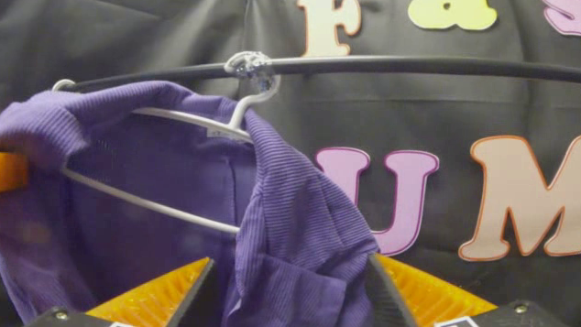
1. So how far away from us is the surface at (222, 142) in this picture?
approx. 0.247 meters
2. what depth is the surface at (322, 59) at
approx. 0.253 meters
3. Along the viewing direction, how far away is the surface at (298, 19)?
approx. 0.859 meters
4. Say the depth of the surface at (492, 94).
approx. 0.502 meters
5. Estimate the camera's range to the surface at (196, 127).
approx. 0.242 meters
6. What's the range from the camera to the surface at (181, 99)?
approx. 0.242 meters
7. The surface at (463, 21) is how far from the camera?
approx. 0.550 meters
